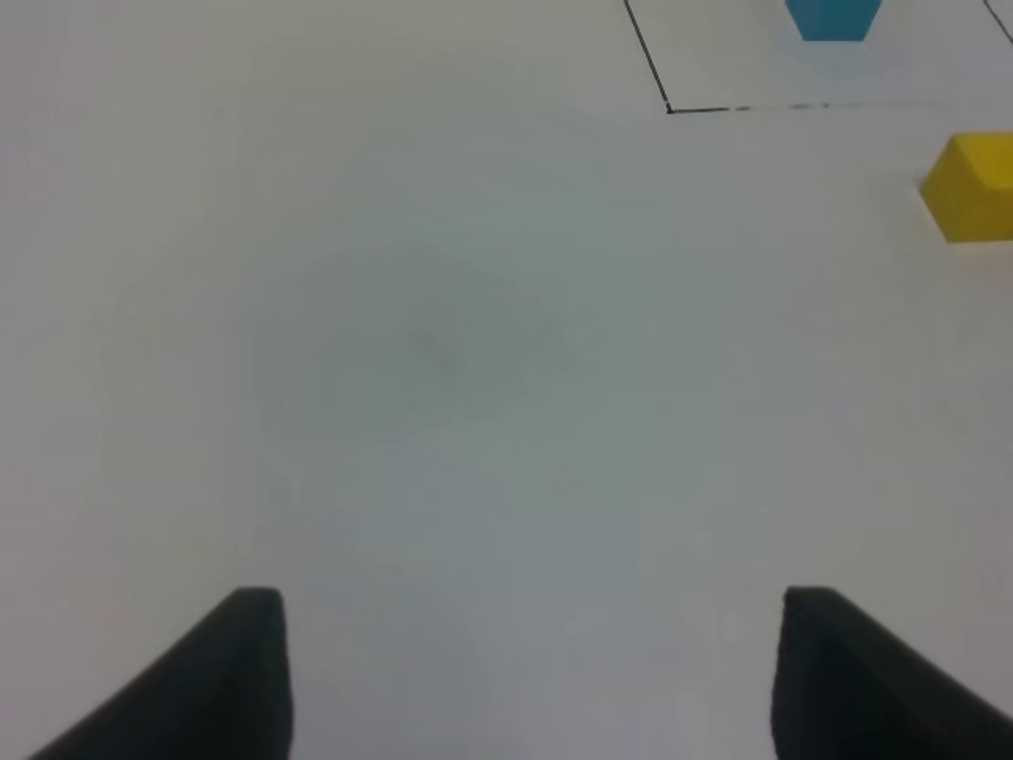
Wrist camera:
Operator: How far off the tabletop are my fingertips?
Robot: 0.216 m
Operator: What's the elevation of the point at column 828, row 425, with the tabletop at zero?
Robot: 0.000 m
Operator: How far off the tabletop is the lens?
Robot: 0.333 m
